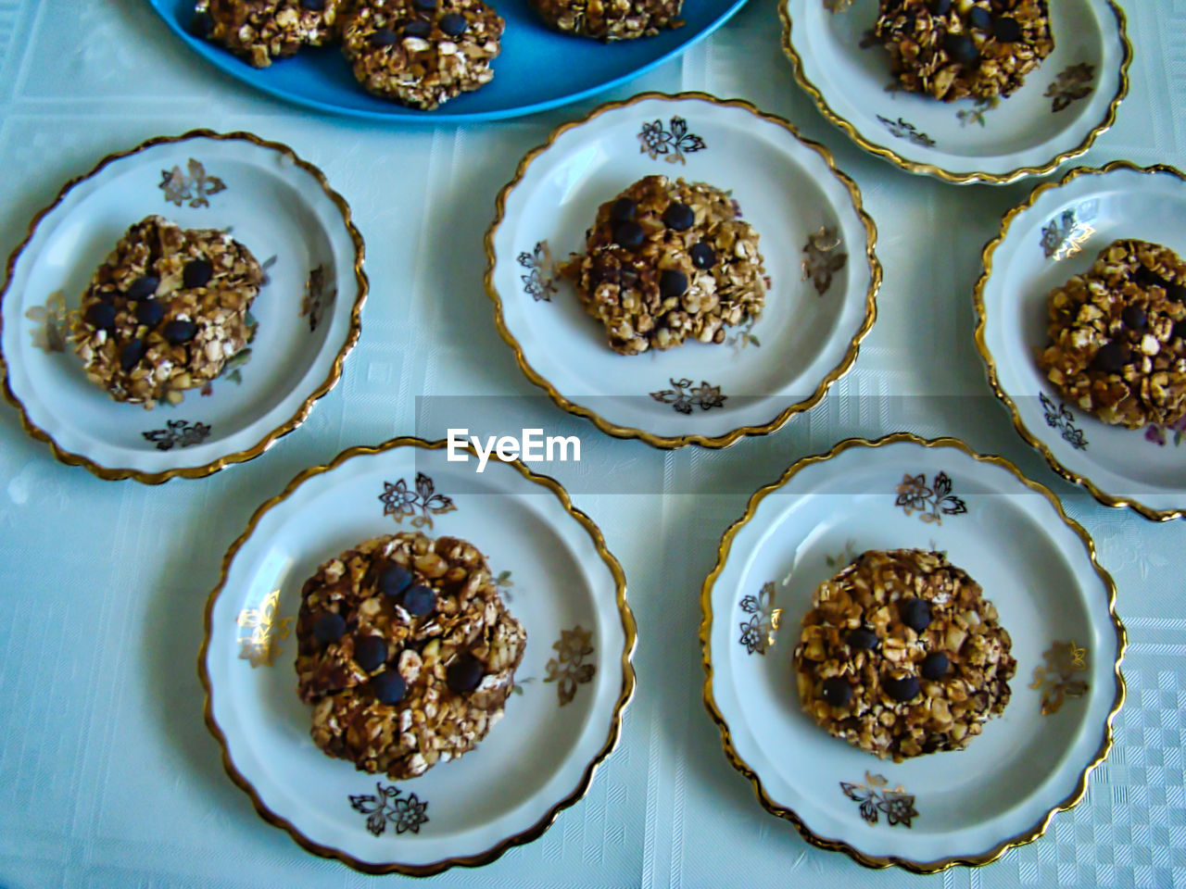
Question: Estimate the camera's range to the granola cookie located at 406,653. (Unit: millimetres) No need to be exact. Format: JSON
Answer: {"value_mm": 371}

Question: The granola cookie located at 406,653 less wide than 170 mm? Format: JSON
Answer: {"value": true}

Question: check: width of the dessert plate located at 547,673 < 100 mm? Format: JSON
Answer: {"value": false}

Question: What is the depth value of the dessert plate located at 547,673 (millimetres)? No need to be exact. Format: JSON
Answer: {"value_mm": 397}

